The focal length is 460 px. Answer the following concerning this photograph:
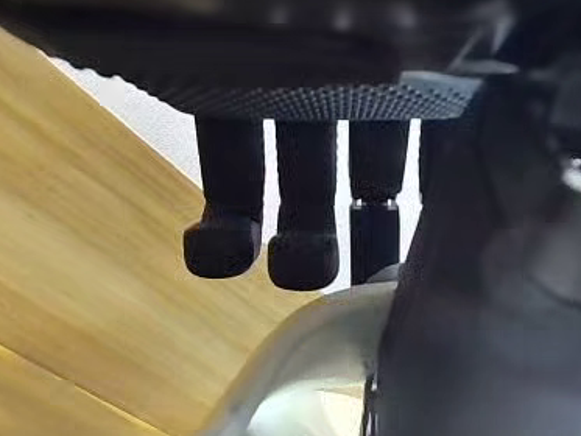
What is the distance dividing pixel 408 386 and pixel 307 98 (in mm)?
46

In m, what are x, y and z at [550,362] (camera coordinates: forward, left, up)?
(0.052, -0.031, -0.017)

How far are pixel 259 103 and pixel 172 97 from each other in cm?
1.3

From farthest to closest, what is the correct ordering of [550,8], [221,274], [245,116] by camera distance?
[221,274] > [245,116] > [550,8]

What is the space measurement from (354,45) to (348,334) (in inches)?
2.32

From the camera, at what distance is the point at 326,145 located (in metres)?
0.13

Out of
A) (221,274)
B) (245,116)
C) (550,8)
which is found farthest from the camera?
(221,274)

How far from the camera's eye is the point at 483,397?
5.8cm

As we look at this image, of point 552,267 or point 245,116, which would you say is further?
point 245,116

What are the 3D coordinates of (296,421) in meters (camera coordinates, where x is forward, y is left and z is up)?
(0.127, -0.002, -0.056)

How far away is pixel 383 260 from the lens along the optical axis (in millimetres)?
143

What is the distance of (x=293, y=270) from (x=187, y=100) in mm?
76

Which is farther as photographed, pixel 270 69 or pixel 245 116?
pixel 245 116

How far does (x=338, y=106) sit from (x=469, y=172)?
2.6 cm

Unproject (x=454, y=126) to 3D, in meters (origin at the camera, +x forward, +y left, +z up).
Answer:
(0.059, -0.021, 0.012)

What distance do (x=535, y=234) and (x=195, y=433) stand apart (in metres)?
0.09

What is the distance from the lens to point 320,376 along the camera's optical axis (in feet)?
0.33

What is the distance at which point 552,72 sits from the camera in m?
0.05

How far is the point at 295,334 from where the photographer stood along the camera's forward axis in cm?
9.5

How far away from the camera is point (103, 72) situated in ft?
0.21

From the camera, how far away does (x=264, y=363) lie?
96 mm

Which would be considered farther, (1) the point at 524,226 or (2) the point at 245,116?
(2) the point at 245,116

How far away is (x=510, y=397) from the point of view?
2.21 inches
